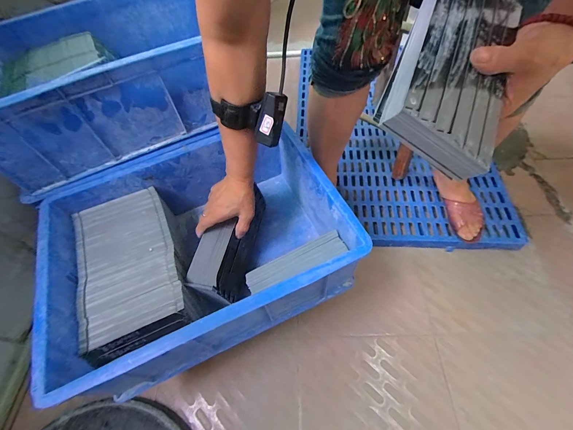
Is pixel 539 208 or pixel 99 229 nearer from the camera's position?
pixel 99 229

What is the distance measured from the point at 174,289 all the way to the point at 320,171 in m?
0.310

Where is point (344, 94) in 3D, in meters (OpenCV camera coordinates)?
(0.105, -0.217, 0.509)

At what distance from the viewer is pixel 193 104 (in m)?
0.526

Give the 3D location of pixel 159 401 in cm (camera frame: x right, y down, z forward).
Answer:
(-27.1, 39.7, 60.0)

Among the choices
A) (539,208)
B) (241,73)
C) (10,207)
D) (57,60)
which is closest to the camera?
(241,73)

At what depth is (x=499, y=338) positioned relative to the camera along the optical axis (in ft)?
2.058

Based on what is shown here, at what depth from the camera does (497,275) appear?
0.718 metres

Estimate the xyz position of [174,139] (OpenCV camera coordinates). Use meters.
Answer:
(-0.220, -0.148, 0.552)

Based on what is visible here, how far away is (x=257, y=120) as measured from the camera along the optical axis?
0.393 meters

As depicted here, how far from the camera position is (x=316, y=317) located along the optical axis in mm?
665

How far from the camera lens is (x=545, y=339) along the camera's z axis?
24.30 inches

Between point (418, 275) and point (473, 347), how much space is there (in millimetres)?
185

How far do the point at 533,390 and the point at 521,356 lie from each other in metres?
0.062

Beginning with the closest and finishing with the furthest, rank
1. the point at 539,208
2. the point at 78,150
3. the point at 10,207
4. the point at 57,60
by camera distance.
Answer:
the point at 78,150
the point at 57,60
the point at 10,207
the point at 539,208

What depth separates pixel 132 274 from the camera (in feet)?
1.532

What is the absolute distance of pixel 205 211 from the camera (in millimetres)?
499

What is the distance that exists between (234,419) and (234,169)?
1.654ft

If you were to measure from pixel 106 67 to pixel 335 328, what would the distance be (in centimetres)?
65.6

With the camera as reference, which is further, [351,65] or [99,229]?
[99,229]

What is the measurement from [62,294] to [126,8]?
0.603 m

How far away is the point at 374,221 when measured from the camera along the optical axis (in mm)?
774

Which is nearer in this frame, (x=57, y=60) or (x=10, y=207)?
(x=57, y=60)
